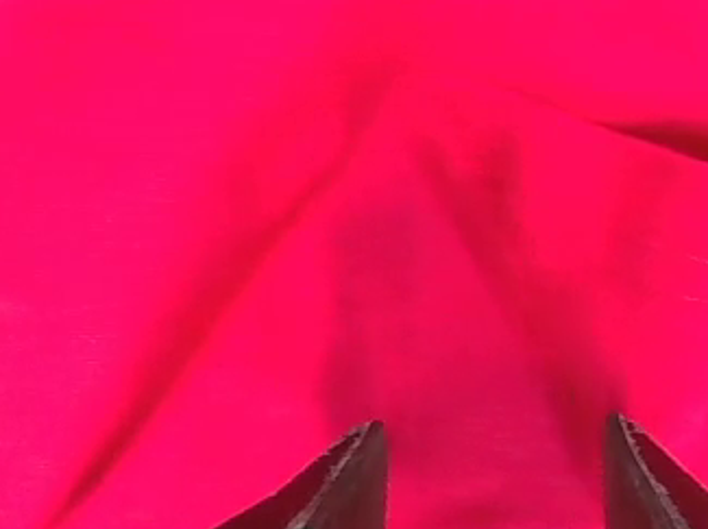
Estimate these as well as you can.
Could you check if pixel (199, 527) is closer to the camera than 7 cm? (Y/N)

N.

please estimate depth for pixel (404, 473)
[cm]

15.7 cm.

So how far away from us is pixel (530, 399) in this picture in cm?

15.1 cm.

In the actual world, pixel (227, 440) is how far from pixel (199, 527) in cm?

1.9 cm.

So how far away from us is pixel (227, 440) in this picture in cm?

16.0 cm.

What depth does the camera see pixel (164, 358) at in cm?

16.0 cm.

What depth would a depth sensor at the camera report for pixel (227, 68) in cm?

14.8 cm.

